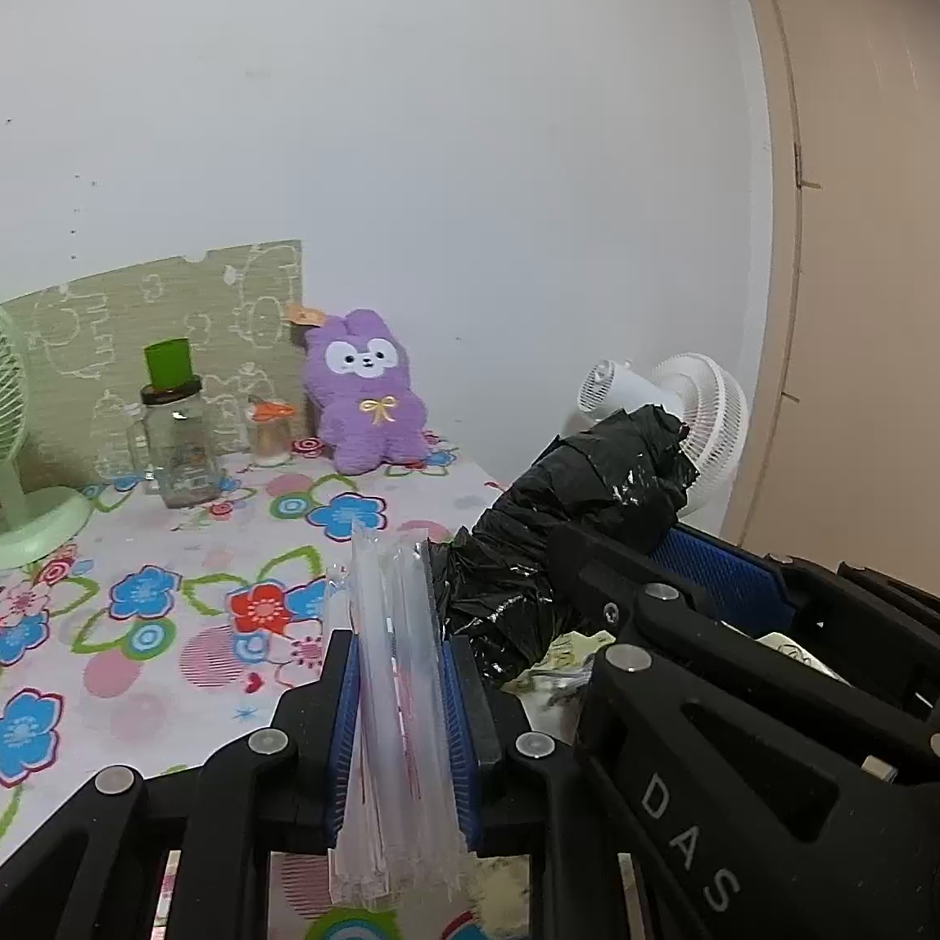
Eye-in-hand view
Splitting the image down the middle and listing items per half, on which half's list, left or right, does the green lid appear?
left

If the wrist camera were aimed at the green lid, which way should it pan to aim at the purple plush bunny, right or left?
right

